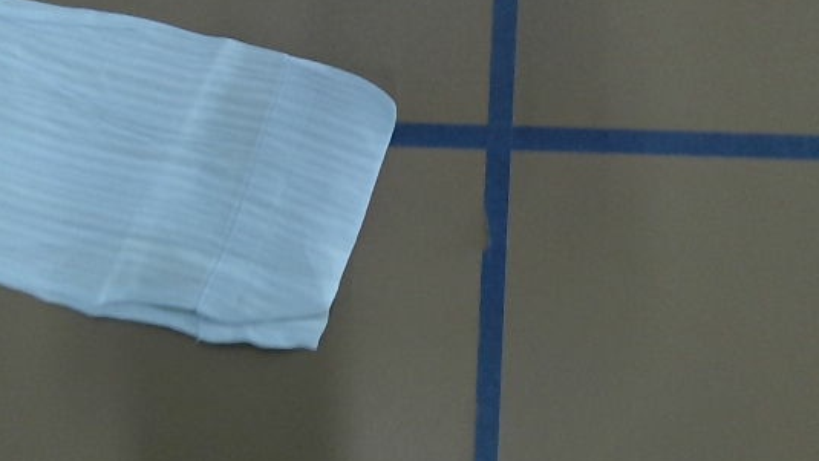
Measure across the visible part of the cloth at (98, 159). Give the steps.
True size ≈ 12.2 cm
Edges: (64, 303), (133, 17)
Apparent size = √((133 - 64)² + (303 - 17)²) = 294 px
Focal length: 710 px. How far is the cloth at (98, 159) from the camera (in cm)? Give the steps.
Depth = focal length · true size / apparent size = 710 · 12.2 / 294 = 29.5 cm
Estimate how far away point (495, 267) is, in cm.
29.0
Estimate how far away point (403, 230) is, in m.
0.29
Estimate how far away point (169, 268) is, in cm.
29.0
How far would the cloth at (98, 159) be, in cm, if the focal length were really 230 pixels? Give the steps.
Depth = focal length · true size / apparent size = 230 · 12.2 / 294 = 9.5 cm
